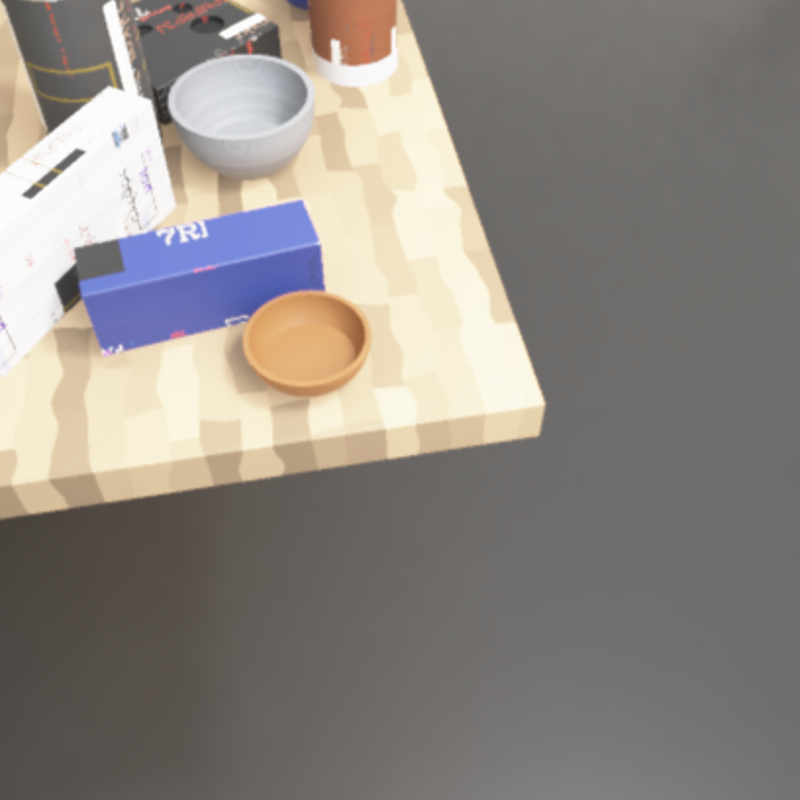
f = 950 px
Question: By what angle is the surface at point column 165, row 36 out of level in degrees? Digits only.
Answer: 0

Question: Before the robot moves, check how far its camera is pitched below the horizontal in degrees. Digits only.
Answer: 52

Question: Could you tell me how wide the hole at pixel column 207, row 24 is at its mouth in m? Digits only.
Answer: 0.023

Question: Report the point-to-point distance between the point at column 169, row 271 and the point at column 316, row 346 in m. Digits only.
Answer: 0.081

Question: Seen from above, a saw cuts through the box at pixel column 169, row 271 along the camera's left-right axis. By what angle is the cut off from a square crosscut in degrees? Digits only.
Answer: 71

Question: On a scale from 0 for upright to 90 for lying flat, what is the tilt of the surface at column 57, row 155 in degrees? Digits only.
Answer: 90

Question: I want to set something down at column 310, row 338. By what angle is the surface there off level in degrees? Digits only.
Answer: 0

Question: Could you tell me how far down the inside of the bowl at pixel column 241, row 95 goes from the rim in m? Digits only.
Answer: 0.036

